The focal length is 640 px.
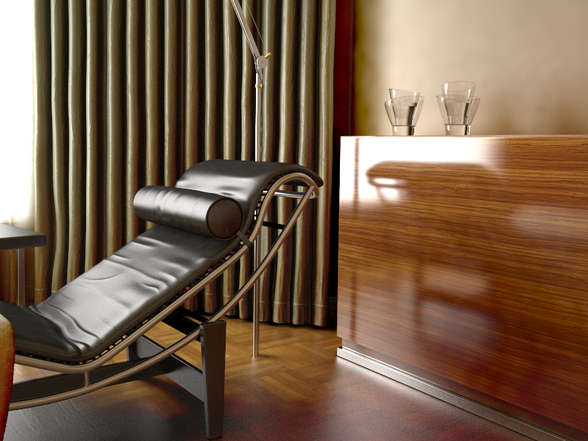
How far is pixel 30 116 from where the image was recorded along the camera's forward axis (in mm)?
3272

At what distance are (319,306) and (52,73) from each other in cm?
172

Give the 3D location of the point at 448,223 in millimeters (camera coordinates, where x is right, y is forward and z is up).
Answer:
(511, 2103, -8)

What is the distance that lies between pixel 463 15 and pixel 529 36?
1.10 ft

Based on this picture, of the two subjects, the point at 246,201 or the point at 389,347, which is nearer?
the point at 246,201

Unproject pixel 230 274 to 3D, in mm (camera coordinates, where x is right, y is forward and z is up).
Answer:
(-310, 3160, -262)

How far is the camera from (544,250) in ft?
5.96

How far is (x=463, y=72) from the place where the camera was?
255 centimetres

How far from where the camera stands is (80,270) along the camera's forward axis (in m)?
3.22

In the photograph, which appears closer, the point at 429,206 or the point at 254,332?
the point at 429,206

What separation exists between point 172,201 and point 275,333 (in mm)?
1113

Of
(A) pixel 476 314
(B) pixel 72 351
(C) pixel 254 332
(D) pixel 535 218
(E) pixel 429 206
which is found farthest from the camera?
(C) pixel 254 332

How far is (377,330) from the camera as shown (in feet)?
7.95

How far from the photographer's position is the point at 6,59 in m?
3.19

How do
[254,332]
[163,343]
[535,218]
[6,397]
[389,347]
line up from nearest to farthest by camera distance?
1. [6,397]
2. [535,218]
3. [389,347]
4. [254,332]
5. [163,343]

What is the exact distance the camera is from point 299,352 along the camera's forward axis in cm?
269

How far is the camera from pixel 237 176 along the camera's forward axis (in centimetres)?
206

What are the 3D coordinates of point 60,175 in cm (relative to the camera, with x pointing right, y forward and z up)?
(-115, 320, 23)

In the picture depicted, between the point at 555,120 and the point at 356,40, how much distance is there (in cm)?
117

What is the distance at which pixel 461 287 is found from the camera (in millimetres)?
2073

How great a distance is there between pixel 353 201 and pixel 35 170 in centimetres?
169

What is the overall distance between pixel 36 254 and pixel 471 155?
2279mm

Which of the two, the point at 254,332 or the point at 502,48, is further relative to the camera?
the point at 254,332
